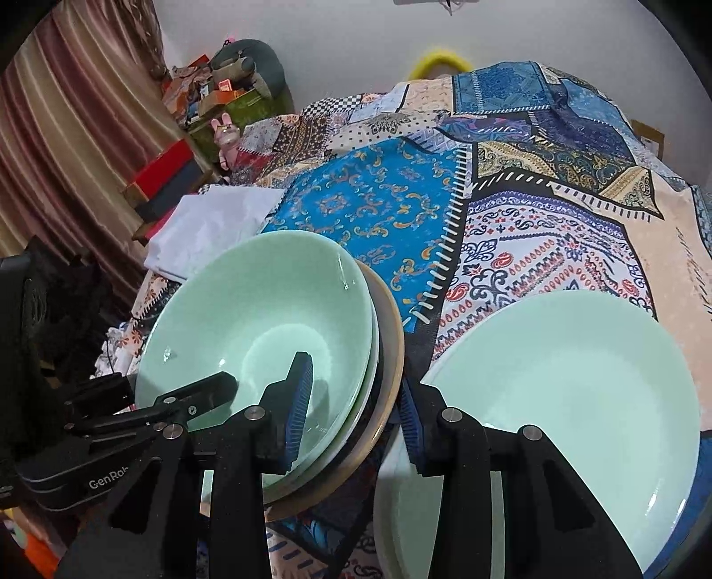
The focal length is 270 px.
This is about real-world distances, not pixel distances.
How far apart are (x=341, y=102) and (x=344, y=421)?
99.5 centimetres

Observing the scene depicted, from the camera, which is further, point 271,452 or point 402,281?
point 402,281

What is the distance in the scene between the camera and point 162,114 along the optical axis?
1068mm

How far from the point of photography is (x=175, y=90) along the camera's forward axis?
113.9 cm

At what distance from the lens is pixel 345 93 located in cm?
129.3

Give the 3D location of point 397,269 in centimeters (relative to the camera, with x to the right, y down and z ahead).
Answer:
(3.7, -2.0, 20.8)

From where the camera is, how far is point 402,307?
186 millimetres

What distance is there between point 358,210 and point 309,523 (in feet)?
0.851

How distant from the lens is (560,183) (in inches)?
7.48

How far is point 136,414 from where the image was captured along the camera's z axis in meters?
0.090

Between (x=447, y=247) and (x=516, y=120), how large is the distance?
0.485m

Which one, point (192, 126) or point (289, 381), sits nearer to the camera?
point (289, 381)

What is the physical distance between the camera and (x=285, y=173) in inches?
26.76

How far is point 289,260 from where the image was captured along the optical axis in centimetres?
16.0

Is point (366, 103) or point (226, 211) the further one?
point (366, 103)

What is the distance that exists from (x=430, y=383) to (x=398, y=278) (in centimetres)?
10.0

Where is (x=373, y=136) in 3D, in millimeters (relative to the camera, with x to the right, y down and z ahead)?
(50, -316, 481)

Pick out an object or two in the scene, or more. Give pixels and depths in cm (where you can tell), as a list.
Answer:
- patchwork tablecloth (378, 209): 25.7 cm
- wide pale green plate (578, 383)
- tan-rimmed plate (391, 356): 10.4 cm
